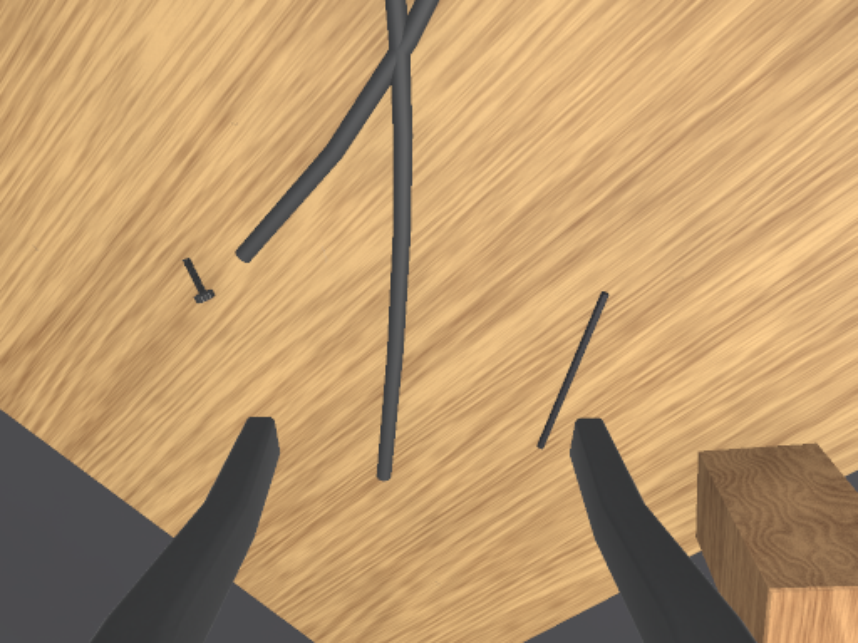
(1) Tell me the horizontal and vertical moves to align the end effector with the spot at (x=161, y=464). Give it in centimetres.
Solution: left by 11.7; down by 10.1
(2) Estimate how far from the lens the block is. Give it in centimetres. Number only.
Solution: 18.1
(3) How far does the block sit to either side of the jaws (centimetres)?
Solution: right by 11.1
